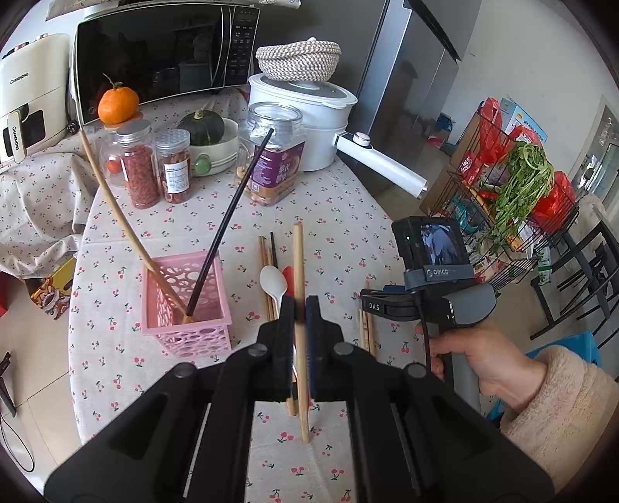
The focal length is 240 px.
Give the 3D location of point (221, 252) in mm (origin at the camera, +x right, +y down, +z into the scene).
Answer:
(-112, 13, 333)

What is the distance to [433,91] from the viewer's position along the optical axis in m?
0.715

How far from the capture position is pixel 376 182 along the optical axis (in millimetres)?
922

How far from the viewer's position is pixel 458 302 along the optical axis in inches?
5.98

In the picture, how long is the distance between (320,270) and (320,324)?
257 mm

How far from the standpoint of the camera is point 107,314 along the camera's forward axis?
0.225 m

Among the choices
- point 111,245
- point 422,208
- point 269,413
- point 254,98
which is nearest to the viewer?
point 269,413

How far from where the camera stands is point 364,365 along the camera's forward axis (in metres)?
0.067

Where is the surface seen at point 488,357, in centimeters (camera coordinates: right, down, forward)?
(17.1, 10.3, 14.4)

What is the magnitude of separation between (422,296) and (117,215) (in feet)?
0.855

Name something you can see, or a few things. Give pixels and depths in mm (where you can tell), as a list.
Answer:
- pink basket (186,298)
- cherry-print tablecloth (339,217): 437 mm
- black chopstick (223,227): 201 mm
- white spoon (273,283): 296 mm
- long bamboo stick (127,229): 156 mm
- light wooden chopstick (299,271): 136 mm

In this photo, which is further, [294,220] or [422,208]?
[422,208]

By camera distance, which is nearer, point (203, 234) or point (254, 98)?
point (203, 234)

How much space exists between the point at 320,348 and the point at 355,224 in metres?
0.377

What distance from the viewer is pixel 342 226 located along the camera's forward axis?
1.386 ft

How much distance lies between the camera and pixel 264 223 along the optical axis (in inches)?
15.26

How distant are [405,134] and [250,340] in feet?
2.889

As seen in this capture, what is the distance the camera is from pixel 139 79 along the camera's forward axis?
0.333 metres
